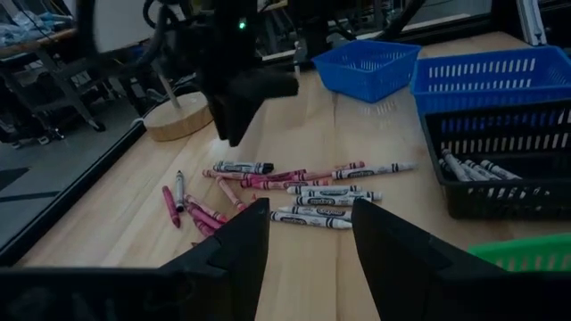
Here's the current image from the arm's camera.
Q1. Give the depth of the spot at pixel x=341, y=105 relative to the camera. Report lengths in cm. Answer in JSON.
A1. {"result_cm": 47.5}

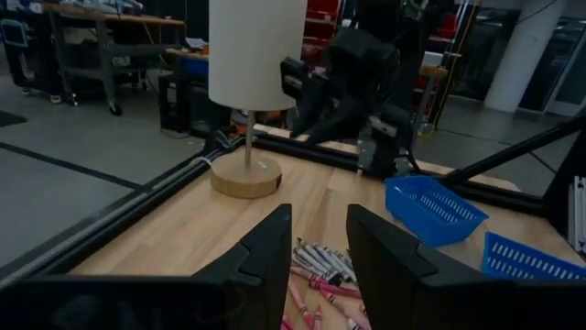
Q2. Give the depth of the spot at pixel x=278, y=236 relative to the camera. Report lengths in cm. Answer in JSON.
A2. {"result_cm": 7.6}

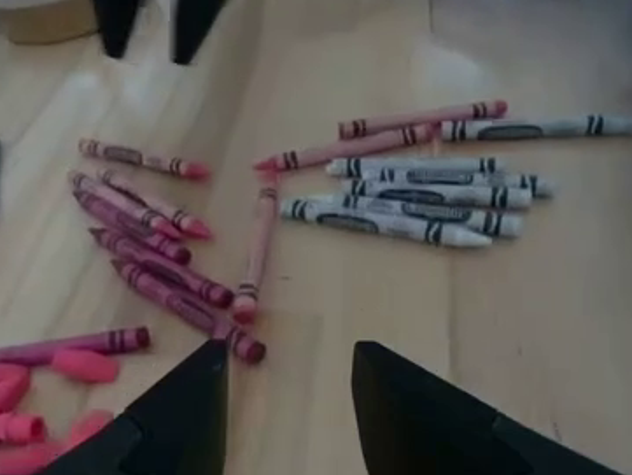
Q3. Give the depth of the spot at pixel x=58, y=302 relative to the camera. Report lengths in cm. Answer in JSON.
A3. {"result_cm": 24.5}

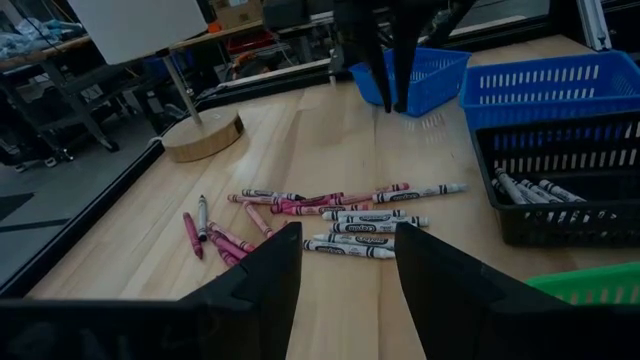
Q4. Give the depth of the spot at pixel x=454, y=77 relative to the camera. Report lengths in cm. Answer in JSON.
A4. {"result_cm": 44.8}

